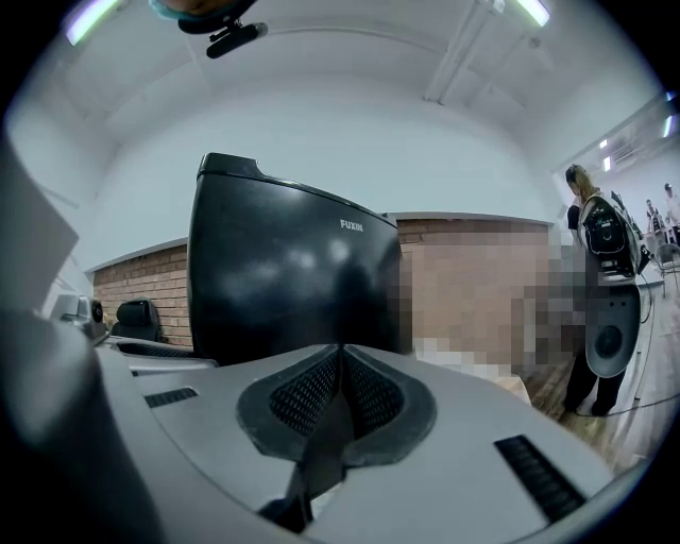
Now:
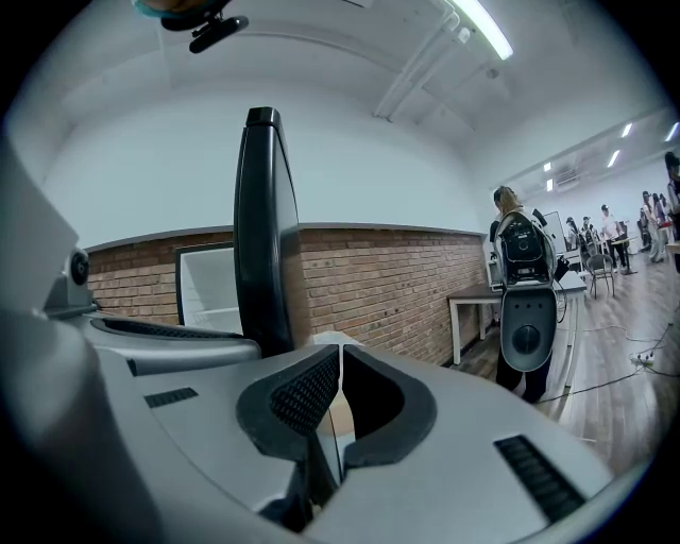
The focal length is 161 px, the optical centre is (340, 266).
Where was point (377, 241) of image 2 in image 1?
[450, 233]
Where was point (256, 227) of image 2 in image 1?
moved
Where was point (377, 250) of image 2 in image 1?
[451, 242]
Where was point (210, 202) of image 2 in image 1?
hidden
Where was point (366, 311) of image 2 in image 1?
[441, 312]
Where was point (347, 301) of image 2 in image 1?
[423, 300]
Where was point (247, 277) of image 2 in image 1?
moved
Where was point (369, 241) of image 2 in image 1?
[441, 233]
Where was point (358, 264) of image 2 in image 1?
[432, 258]
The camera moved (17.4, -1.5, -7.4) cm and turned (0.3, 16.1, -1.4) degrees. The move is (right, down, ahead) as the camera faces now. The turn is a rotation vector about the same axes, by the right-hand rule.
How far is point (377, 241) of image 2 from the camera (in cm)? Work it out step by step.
Same point in image 1: (450, 233)
Lens distortion: too large to triangulate
Depth by eye ~ 123.8 cm
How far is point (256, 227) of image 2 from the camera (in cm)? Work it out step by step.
Same point in image 1: it moved, so can't triangulate
Depth by eye ~ 11.5 cm
